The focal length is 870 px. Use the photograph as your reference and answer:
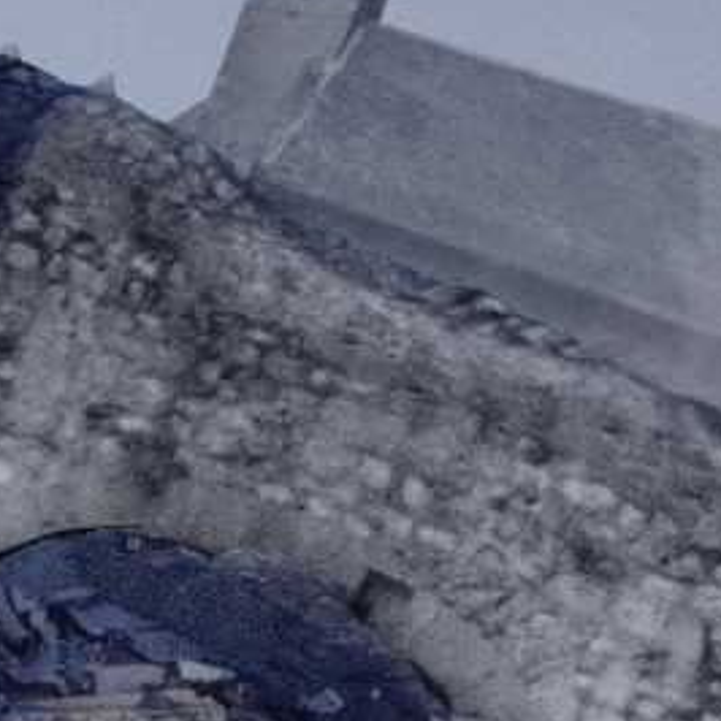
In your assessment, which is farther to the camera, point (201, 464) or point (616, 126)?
point (616, 126)

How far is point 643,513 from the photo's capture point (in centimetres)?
299

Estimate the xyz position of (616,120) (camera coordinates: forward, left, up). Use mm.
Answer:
(25248, -6879, 6722)

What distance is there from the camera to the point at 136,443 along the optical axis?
10.2ft

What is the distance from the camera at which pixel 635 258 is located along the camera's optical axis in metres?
22.4

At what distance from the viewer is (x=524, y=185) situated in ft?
75.5

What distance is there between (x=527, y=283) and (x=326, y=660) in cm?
1320

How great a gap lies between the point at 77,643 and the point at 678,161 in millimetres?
21383

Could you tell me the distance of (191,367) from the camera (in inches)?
123

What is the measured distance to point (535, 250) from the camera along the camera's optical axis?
71.4ft

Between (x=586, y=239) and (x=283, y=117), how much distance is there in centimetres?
817

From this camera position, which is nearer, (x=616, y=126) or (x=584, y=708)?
(x=584, y=708)

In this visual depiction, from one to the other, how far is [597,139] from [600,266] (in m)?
4.69

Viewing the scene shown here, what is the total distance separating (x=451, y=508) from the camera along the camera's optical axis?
302 cm

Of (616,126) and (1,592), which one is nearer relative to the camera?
(1,592)

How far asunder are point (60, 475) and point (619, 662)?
198 cm

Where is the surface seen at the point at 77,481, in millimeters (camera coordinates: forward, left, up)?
(3113, 1058, -445)

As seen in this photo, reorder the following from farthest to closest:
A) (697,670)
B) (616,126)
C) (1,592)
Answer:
1. (616,126)
2. (1,592)
3. (697,670)

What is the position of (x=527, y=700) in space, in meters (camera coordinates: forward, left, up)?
(2.97, -0.50, -1.08)

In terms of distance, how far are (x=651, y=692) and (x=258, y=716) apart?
5.12m

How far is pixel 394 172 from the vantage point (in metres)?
22.3

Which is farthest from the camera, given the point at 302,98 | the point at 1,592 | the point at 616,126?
the point at 616,126

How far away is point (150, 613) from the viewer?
392 inches
